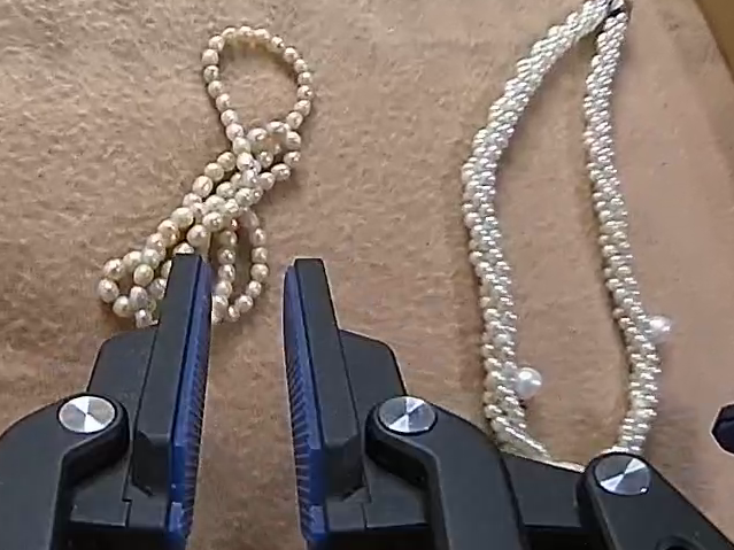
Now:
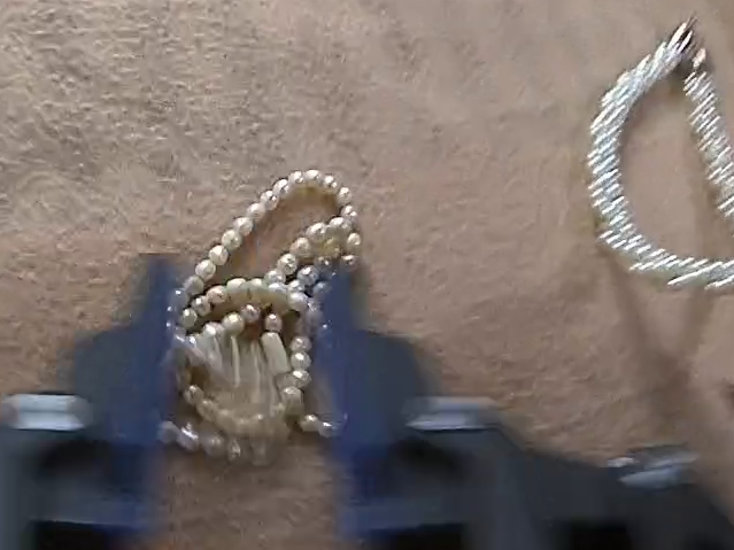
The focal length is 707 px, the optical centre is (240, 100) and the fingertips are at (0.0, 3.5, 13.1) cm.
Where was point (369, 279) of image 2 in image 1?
[305, 170]
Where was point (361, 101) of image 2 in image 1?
[307, 14]
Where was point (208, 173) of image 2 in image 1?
[165, 62]
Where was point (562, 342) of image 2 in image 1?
[478, 250]
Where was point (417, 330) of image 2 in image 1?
[344, 220]
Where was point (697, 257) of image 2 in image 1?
[612, 197]
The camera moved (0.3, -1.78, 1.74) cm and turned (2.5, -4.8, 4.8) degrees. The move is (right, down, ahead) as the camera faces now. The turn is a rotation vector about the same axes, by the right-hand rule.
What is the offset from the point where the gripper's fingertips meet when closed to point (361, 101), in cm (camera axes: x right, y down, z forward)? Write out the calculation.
Match in image 1: (307, 14)
Lens distortion: small
With the camera's turn undone = (307, 14) rotated by (-2.5, 4.8, -4.8) degrees = (361, 37)
Shift in y = 37 - 101 = -64 px
Pixels from centre = 37 - 100 = -63 px
Depth = (focal length · move down - pixels from centre · move ahead) / shift = (707 · (-1.78) - (-63) · 1.74) / (-64) = (-1258.46 - (-109.62)) / (-64) = -1148.84 / (-64) = 18.0 cm
Right of the camera = (x - centre x) · depth / focal length = (361 - 240) · 18.0 / 707 = 3.1 cm
Down from the camera = (y - centre y) · depth / focal length = (101 - 100) · 18.0 / 707 = 0.0 cm
Offset = (right, down, depth) - fingertips = (3.1, 0.0, 18.0) - (0.0, 3.5, 13.1) = (3.1, -3.5, 4.9) cm
Would closing now pinch that exact spot? no
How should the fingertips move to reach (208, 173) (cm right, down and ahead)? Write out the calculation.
Match in image 1: (165, 62)
Lens distortion: small
With the camera's turn undone = (165, 62) rotated by (-2.5, 4.8, -4.8) degrees = (223, 97)
Shift in y = 97 - 173 = -76 px
Pixels from centre = 97 - 100 = -3 px
Depth = (focal length · move down - pixels from centre · move ahead) / shift = (707 · (-1.78) - (-3) · 1.74) / (-76) = (-1258.46 - (-5.22)) / (-76) = -1253.24 / (-76) = 16.5 cm
Right of the camera = (x - centre x) · depth / focal length = (208 - 240) · 16.5 / 707 = -0.7 cm
Down from the camera = (y - centre y) · depth / focal length = (173 - 100) · 16.5 / 707 = 1.7 cm
Offset = (right, down, depth) - fingertips = (-0.7, 1.7, 16.5) - (0.0, 3.5, 13.1) = (-0.7, -1.8, 3.4) cm
Would closing now pinch that exact spot? no
